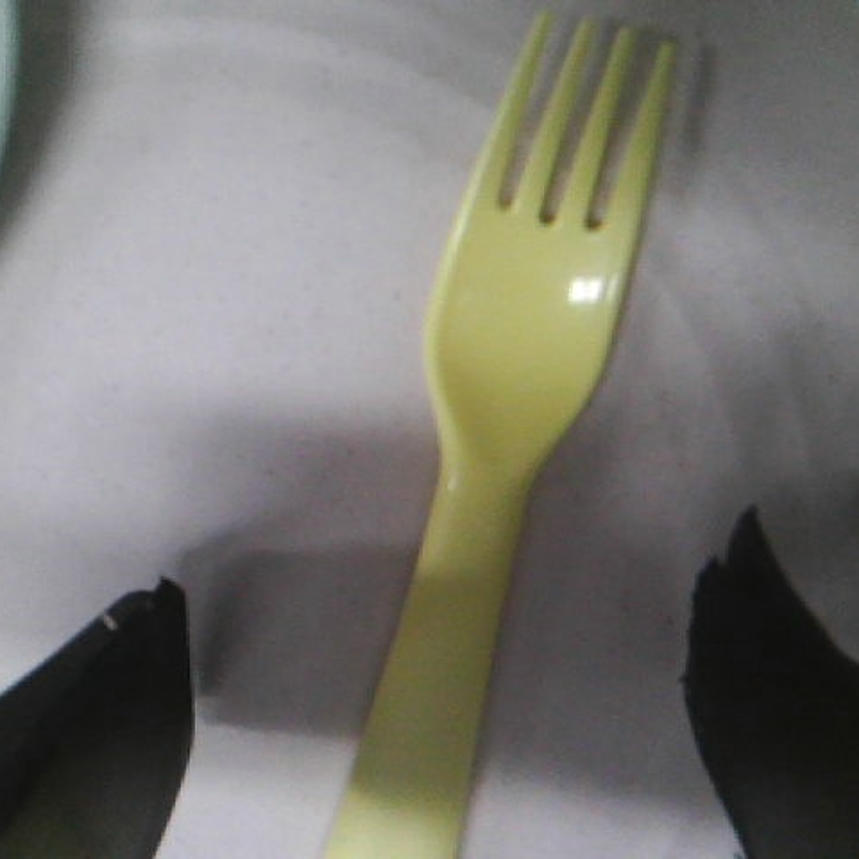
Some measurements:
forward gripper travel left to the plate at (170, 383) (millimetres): 25
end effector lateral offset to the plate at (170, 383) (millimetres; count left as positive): 39
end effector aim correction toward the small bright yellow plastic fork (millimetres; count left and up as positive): [-13, 46]
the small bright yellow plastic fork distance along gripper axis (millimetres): 19
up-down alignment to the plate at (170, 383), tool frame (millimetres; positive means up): 29
